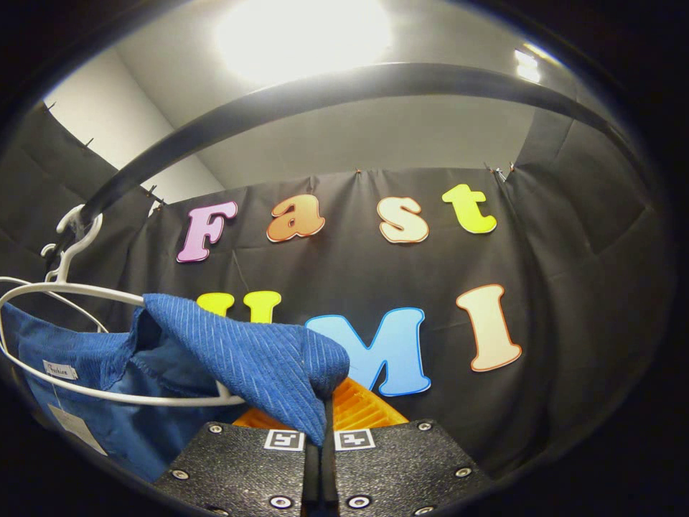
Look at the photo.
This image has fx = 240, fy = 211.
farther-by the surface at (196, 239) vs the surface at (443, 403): 0.356 m
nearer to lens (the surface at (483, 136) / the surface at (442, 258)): the surface at (442, 258)
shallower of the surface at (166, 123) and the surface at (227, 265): the surface at (227, 265)
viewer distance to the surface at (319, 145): 2.176 m
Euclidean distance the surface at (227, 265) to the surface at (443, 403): 0.867 m
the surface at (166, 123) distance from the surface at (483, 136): 3.429 m
